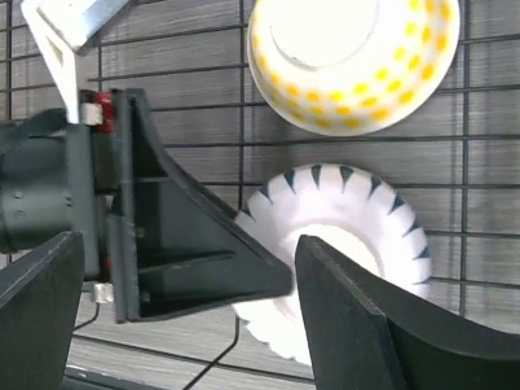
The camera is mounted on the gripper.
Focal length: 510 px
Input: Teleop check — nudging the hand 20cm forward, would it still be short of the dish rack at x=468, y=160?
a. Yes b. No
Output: b
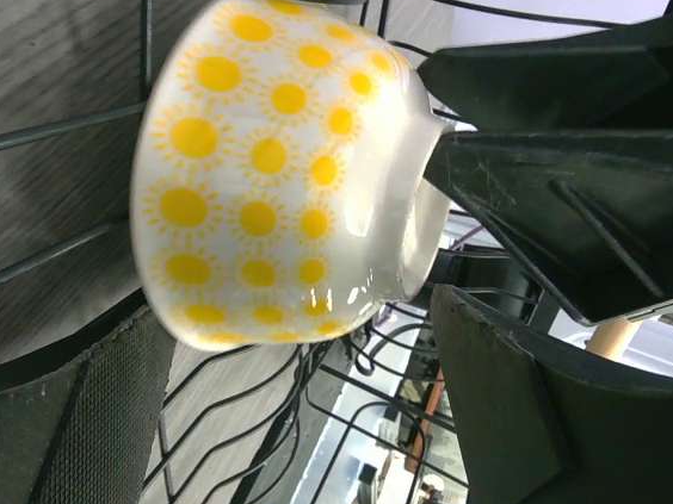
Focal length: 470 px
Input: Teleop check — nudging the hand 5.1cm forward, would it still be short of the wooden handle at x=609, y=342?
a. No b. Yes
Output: b
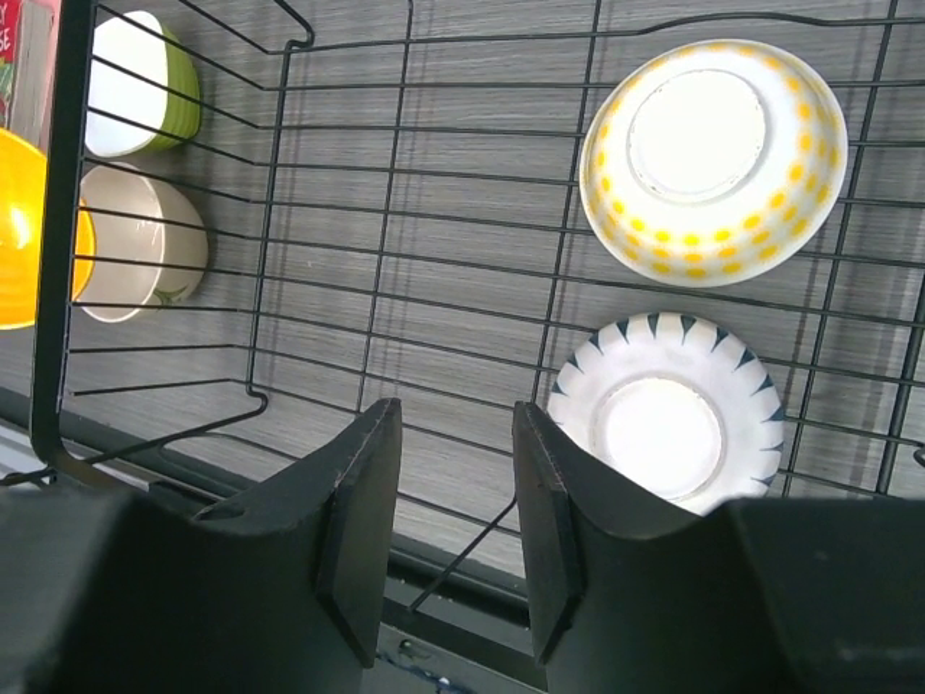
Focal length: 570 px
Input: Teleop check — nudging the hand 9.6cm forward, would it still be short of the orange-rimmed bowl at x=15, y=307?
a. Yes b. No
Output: a
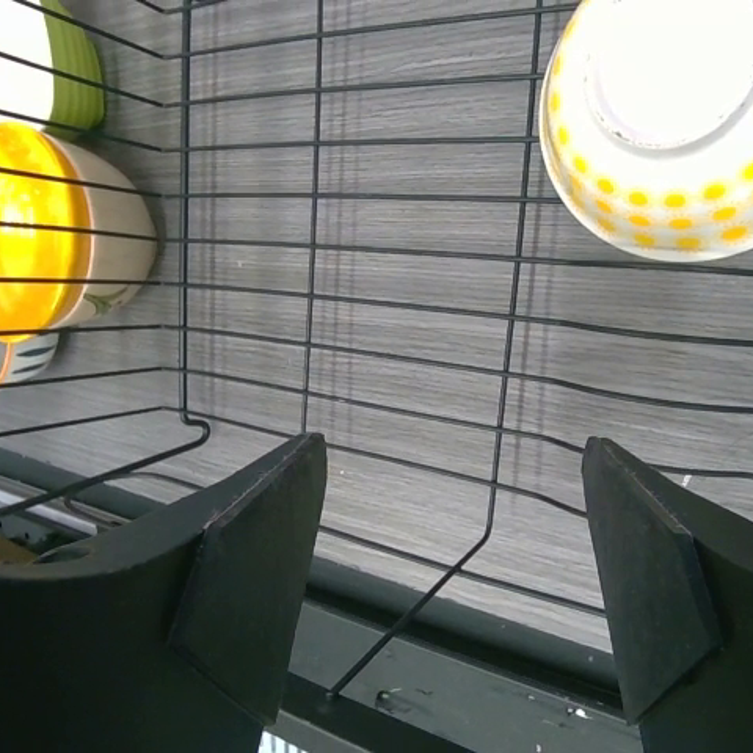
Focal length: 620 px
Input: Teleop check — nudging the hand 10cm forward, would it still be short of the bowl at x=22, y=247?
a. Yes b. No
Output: a
